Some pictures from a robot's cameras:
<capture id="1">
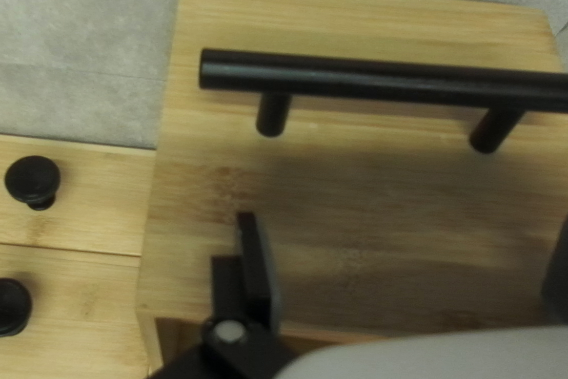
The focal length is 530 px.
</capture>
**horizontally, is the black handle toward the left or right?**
Right

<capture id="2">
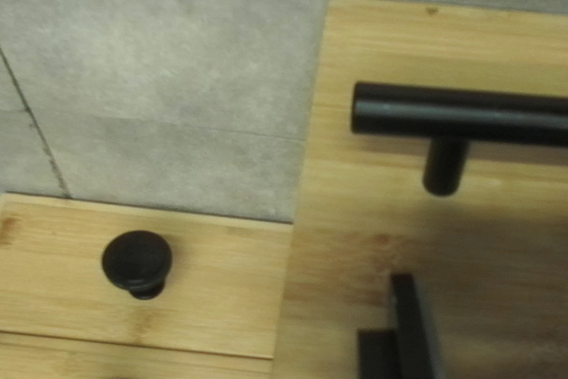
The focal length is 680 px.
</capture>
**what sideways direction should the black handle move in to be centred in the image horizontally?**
Right

